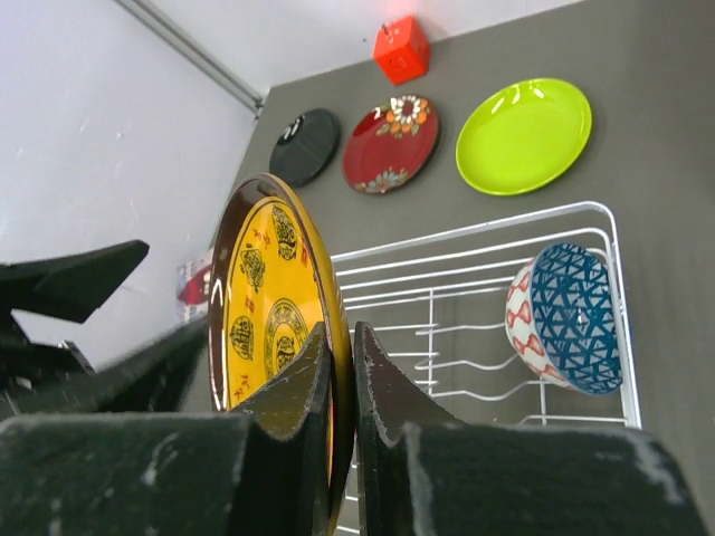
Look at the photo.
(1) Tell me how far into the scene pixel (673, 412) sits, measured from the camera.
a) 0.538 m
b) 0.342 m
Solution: b)
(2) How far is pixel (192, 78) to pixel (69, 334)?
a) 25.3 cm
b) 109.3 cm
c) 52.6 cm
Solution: c)
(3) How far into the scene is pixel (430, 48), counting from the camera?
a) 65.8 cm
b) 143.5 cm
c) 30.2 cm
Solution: a)
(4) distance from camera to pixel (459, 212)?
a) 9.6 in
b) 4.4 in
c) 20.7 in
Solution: c)
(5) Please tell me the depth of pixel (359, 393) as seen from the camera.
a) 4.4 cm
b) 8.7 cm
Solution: b)
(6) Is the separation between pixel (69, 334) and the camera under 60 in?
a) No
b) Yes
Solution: b)
